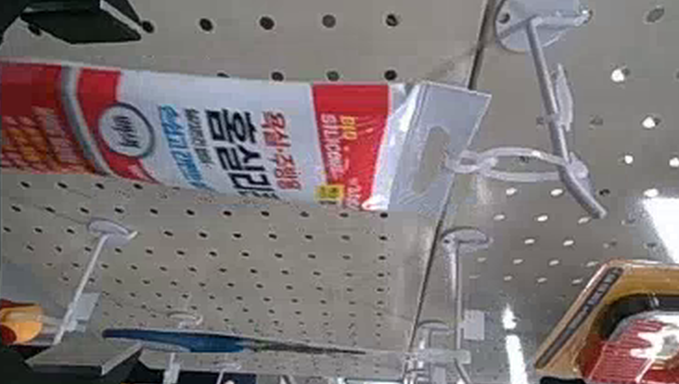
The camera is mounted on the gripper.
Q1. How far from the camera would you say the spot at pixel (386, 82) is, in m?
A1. 0.205

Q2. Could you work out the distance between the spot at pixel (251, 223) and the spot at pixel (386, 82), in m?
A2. 0.159

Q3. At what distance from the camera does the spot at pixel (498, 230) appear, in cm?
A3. 29.6

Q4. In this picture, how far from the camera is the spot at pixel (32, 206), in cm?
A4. 31.1

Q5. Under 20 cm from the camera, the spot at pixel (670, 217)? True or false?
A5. False

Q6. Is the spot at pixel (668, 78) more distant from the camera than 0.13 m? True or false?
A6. True

